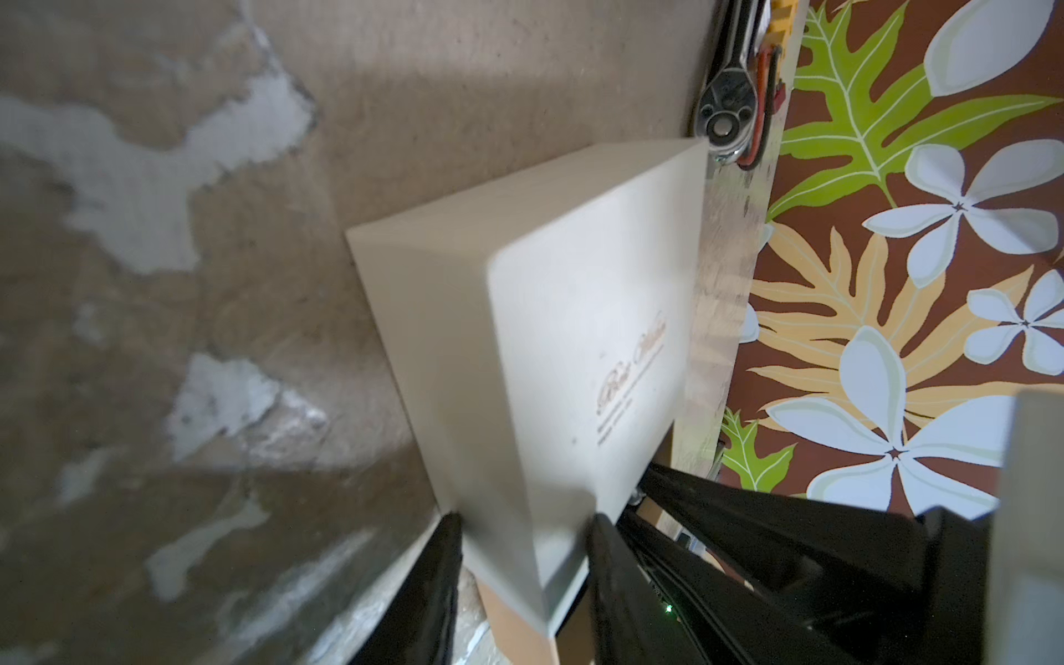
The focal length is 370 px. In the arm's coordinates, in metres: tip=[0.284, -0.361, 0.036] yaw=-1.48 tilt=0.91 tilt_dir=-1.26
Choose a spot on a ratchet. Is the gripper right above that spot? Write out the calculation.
Ratchet: at (725, 110)
Spot straight below the gripper: (527, 537)
Gap right in the picture ≈ 0.156 m
Gap up in the picture ≈ 0.116 m
Picture right, in the arm's axes = (cos(yaw), sin(yaw)) = (cos(-1.48), sin(-1.48)) = (0.091, -0.996)
Picture up, in the arm's axes = (-sin(yaw), cos(yaw)) = (0.996, 0.091)
Move = gap right × picture right + gap up × picture up = 0.156 × (0.091, -0.996) + 0.116 × (0.996, 0.091) = (0.130, -0.145) m
Goal = tip + move = (0.284, -0.361) + (0.130, -0.145) = (0.414, -0.506) m
Length of the move = √(0.130² + (-0.145)²) = 0.195 m
Lined up (within 0.02 m)? 0.195 ≥ 0.02, so no
